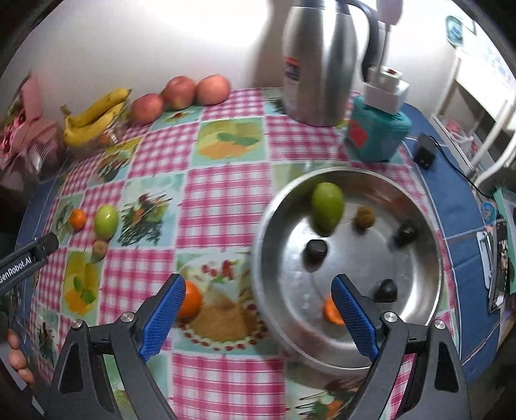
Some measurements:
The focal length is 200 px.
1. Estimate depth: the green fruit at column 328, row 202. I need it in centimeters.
around 20.3 cm
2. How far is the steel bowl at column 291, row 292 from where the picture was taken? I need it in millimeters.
around 196 mm
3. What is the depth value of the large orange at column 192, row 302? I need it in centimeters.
around 17.3 cm
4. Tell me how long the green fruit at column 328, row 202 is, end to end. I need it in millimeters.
around 56 mm
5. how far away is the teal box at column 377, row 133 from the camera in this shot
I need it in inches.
around 8.4 in
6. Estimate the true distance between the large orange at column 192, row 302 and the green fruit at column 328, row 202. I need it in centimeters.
around 17.4 cm
